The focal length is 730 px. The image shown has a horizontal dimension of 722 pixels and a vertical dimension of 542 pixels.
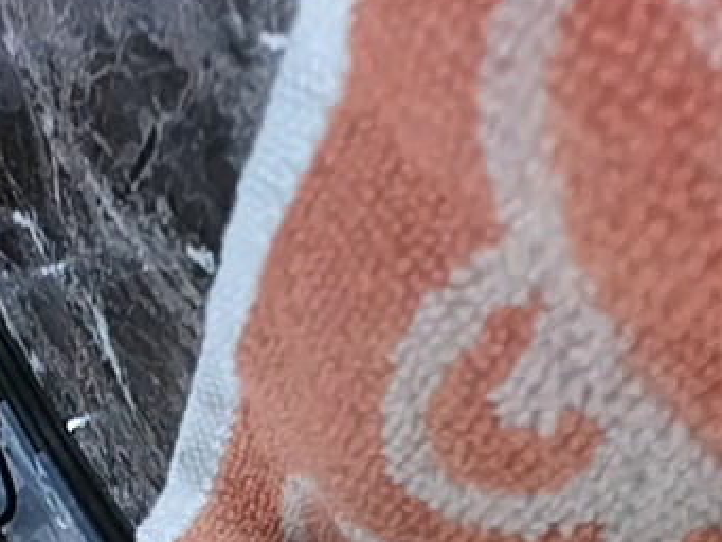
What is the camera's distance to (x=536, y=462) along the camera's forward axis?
0.169 feet

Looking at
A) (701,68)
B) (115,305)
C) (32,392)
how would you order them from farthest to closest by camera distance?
(32,392) > (115,305) > (701,68)

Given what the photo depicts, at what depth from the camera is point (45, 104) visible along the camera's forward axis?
0.468 ft

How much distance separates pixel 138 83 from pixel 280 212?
57 mm

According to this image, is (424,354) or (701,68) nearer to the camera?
(701,68)

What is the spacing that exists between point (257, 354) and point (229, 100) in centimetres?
3.5

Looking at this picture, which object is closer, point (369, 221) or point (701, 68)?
point (701, 68)

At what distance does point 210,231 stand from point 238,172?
0.048ft

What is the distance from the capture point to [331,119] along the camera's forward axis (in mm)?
55

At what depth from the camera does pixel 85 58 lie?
0.119m

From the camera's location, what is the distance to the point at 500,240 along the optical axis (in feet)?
0.159

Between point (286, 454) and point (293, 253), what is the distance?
2.5 cm

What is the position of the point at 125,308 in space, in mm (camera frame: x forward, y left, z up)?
(143, 48, -8)

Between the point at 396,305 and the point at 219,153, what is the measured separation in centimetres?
4.8

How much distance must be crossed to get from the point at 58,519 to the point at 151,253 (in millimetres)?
218

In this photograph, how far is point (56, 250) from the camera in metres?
0.170

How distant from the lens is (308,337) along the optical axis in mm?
66

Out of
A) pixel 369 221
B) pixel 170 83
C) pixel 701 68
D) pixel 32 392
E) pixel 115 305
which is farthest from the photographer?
pixel 32 392

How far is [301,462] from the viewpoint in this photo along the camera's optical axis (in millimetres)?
75

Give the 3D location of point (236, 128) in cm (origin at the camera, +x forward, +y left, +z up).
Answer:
(9.1, 1.6, 1.8)

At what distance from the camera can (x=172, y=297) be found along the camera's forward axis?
0.403 feet

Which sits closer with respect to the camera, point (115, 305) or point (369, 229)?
point (369, 229)

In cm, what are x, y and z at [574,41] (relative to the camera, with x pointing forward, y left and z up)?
(4.0, -1.3, 1.3)
